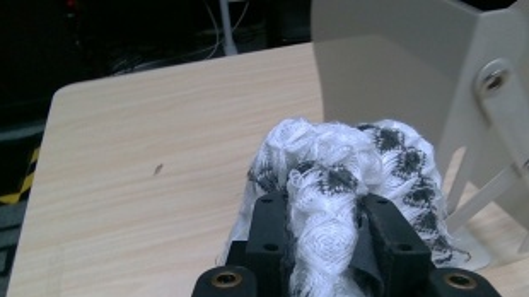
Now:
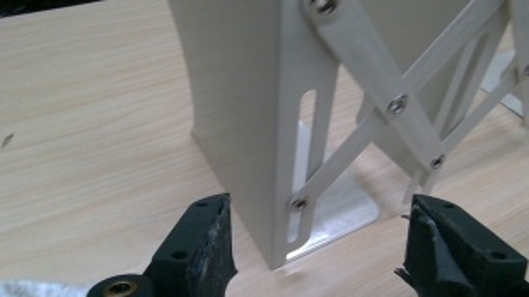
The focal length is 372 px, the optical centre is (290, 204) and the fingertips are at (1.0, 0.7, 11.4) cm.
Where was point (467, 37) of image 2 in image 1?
out of view
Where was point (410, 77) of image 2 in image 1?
out of view
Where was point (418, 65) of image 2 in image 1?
out of view
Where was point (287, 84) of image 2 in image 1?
[446, 141]
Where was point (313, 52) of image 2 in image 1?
[473, 118]
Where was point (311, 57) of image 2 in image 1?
[470, 122]
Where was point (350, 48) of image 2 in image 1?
[504, 115]
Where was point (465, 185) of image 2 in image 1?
out of view
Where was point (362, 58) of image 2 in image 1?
[512, 123]
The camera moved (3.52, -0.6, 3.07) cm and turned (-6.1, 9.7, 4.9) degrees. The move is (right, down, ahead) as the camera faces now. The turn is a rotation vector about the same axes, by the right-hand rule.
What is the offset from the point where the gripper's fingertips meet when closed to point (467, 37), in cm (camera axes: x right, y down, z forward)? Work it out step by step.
In image 1: out of view, so can't triangulate
Estimated depth: about 14.5 cm
Right of the camera = (x - centre x) * depth / focal length = (467 - 290) * 14.5 / 372 = 6.9 cm
Down from the camera = (y - centre y) * depth / focal length = (37 - 204) * 14.5 / 372 = -6.5 cm
From the fingertips = (right, down, depth) - fingertips = (6.9, -6.5, 14.5) - (1.0, 0.7, 11.4) = (5.9, -7.2, 3.1) cm
Is that point where the fingertips would close? no
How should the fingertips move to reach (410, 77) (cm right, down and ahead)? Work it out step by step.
In image 1: out of view, so can't triangulate
Estimated depth: about 14.5 cm
Right of the camera = (x - centre x) * depth / focal length = (410 - 290) * 14.5 / 372 = 4.7 cm
Down from the camera = (y - centre y) * depth / focal length = (77 - 204) * 14.5 / 372 = -5.0 cm
From the fingertips = (right, down, depth) - fingertips = (4.7, -5.0, 14.5) - (1.0, 0.7, 11.4) = (3.7, -5.7, 3.1) cm
Is that point where the fingertips would close? no
